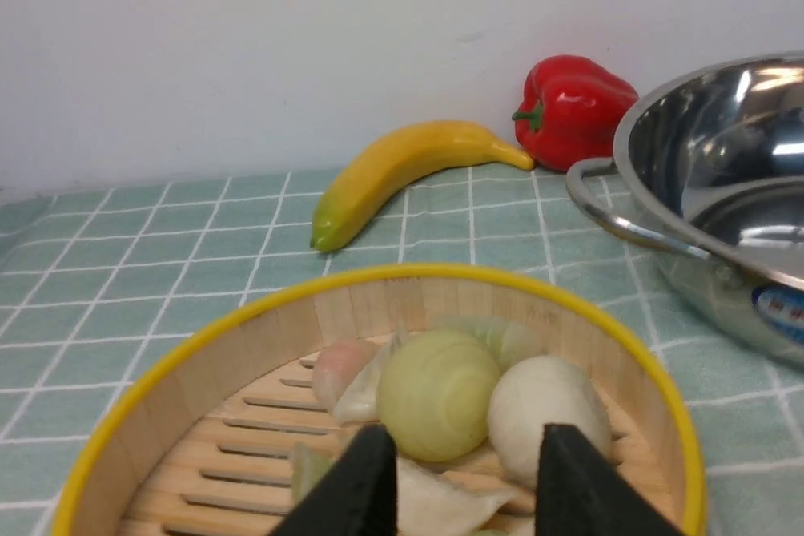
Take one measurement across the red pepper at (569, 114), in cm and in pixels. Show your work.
Real size ≈ 7.8 cm
Endpoints: (546, 166), (594, 61)
Size in pixels = √((594 - 546)² + (166 - 61)²) = 115 px
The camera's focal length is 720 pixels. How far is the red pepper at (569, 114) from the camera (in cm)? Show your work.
Depth = focal length · real size / size in pixels = 720 · 7.8 / 115 = 48.8 cm
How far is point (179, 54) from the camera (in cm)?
51.8
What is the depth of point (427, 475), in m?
0.265
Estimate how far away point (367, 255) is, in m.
0.462
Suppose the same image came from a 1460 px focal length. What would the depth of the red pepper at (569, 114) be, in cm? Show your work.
Depth = focal length · real size / size in pixels = 1460 · 7.8 / 115 = 99.0 cm
